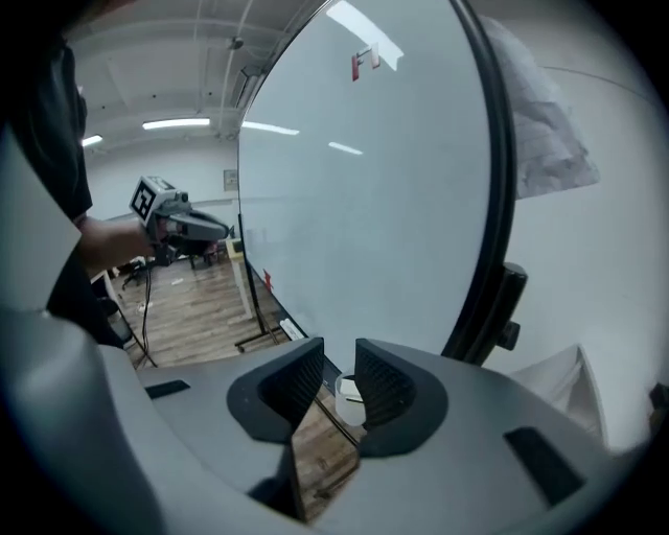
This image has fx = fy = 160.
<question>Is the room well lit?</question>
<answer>Yes, the room is bright, with ceiling lights on.</answer>
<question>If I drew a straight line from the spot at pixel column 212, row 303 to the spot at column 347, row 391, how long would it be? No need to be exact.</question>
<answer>The vector from the spot at pixel column 212, row 303 to the spot at column 347, row 391 has a length of 93 inches.</answer>
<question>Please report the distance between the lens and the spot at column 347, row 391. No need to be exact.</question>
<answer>Relative to the camera, the spot at column 347, row 391 sits at a depth of 7 inches.</answer>
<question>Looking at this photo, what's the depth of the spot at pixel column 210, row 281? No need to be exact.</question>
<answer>The spot at pixel column 210, row 281 lies at roughly 93 inches from the camera.</answer>
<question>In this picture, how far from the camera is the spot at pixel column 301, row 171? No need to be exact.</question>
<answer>The photo places the spot at pixel column 301, row 171 at a depth of 11 inches.</answer>
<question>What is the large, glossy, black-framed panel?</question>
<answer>It is a whiteboard.</answer>
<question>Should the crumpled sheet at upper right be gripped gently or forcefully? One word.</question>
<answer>Gently</answer>
